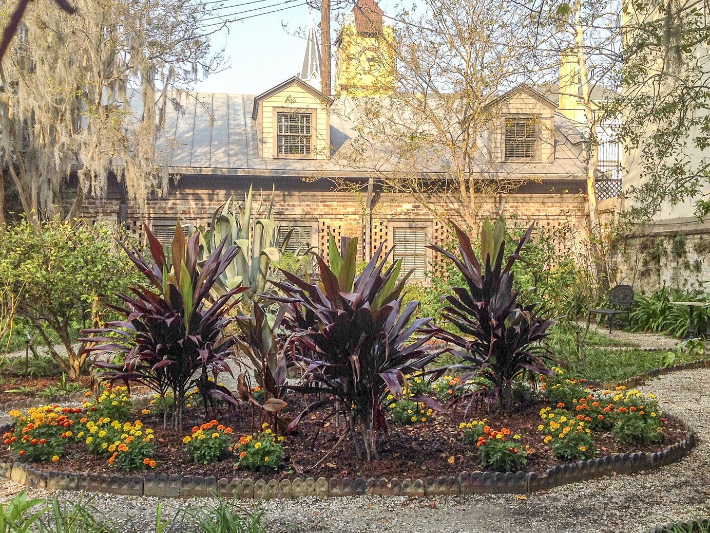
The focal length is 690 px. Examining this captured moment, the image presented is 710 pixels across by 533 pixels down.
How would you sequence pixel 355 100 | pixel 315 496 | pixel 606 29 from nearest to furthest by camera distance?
pixel 315 496 < pixel 606 29 < pixel 355 100

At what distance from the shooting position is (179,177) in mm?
15321

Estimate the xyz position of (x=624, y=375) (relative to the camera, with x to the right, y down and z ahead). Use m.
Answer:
(2.99, 1.21, 7.63)

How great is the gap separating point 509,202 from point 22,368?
1176 centimetres

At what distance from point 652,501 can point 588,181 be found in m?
13.2

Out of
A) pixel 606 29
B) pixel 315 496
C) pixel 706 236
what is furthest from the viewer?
pixel 706 236

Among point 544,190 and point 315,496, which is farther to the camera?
point 544,190

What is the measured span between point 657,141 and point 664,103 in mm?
584

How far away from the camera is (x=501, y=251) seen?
200 inches

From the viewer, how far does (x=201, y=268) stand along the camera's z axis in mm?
4897

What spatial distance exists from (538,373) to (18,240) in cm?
524

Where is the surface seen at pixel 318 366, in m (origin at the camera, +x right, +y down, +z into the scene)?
(-0.21, 0.57, 3.96)

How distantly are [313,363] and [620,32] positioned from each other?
8.01 meters

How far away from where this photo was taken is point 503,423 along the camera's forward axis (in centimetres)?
505

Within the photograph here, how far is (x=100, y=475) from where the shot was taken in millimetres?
3883

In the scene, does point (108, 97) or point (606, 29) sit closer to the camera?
point (606, 29)

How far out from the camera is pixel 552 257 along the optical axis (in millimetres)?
8264

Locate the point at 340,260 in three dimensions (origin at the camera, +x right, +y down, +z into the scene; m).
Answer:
(-0.09, -0.04, 4.12)

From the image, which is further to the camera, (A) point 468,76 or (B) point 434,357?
(A) point 468,76

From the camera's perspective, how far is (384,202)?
1629 centimetres

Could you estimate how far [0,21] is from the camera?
38.0ft

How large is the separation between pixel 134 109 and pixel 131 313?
45.9 feet

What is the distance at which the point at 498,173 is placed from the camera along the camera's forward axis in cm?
1596
